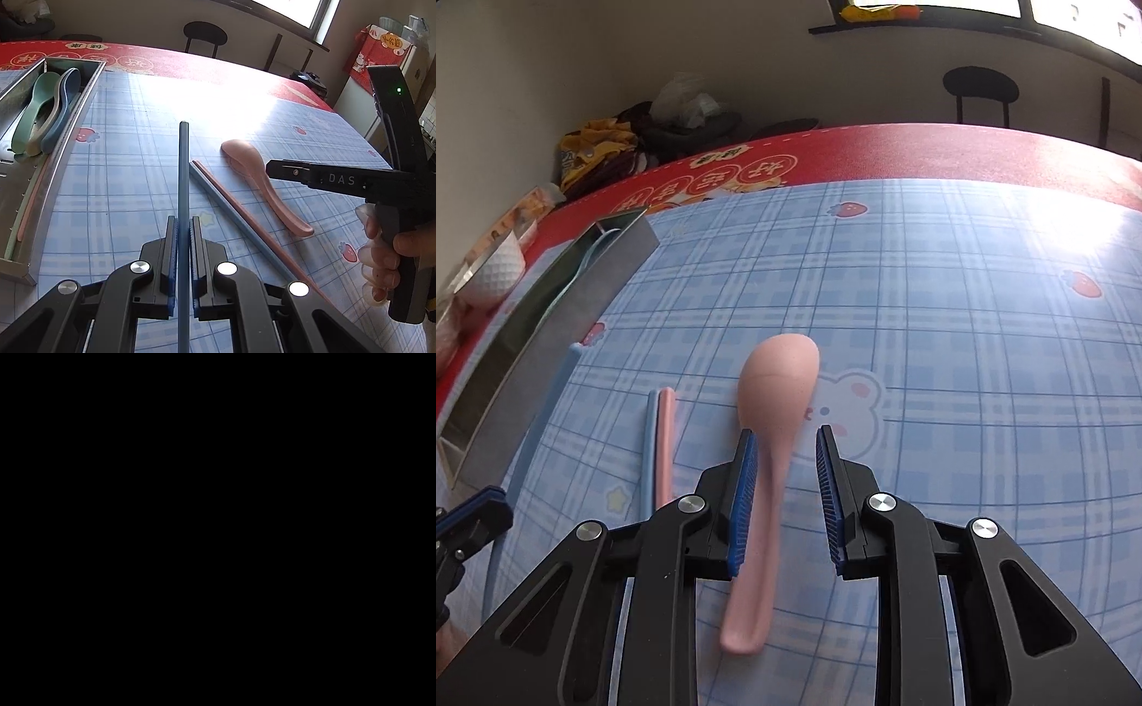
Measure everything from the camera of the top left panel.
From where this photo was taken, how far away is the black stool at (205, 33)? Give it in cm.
Approximately 109.5 cm.
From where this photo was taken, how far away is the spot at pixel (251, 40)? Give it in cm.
Approximately 130.8 cm.
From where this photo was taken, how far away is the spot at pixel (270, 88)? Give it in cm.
Approximately 55.4 cm.
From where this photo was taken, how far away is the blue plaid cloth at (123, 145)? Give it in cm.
Approximately 21.6 cm.
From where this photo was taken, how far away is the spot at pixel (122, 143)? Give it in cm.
Approximately 21.7 cm.
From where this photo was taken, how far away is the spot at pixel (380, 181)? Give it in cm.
Approximately 12.5 cm.
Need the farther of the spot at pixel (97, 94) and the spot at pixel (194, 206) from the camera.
That would be the spot at pixel (97, 94).
